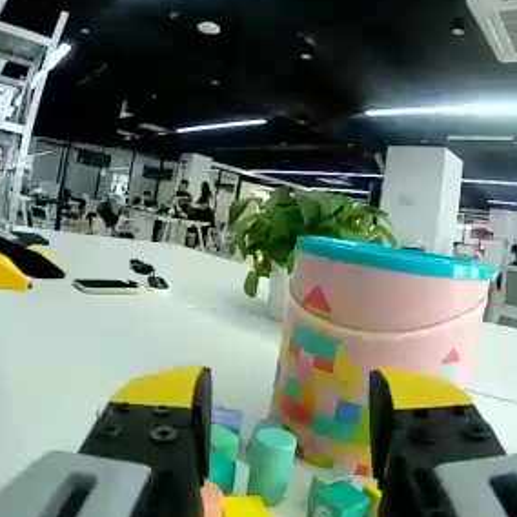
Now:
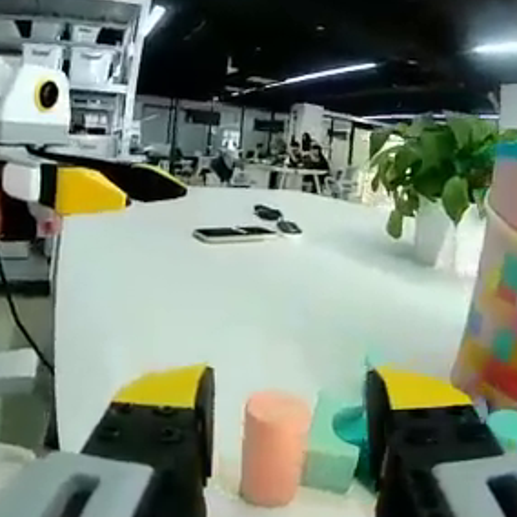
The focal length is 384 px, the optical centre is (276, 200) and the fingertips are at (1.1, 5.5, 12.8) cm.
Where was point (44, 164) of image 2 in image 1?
out of view
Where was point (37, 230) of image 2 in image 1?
out of view
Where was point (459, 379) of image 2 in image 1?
[270, 413]
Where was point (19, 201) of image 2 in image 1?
out of view
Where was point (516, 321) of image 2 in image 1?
[299, 370]
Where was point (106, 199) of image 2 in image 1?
[14, 280]
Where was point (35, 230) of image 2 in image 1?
out of view
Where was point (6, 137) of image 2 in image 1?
out of view
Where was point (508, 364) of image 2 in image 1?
[298, 403]
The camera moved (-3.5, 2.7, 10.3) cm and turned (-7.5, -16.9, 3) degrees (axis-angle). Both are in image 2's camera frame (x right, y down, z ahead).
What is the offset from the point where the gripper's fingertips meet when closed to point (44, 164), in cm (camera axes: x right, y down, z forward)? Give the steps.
Match in image 1: out of view, so can't triangulate
Depth ≈ 20.5 cm
Right of the camera ≈ -14.3 cm
Down from the camera ≈ -2.2 cm
From the fingertips = (right, down, depth) − fingertips = (-14.3, -2.2, 20.5) − (1.1, 5.5, 12.8) = (-15.4, -7.7, 7.7) cm
Between the fingers? no
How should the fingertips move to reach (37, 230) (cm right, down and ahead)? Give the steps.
Match in image 1: out of view, so can't triangulate
Depth ≈ 25.3 cm
Right of the camera ≈ -18.4 cm
Down from the camera ≈ 2.3 cm
From the fingertips = (right, down, depth) − fingertips = (-18.4, 2.3, 25.3) − (1.1, 5.5, 12.8) = (-19.5, -3.2, 12.5) cm
Between the fingers? no
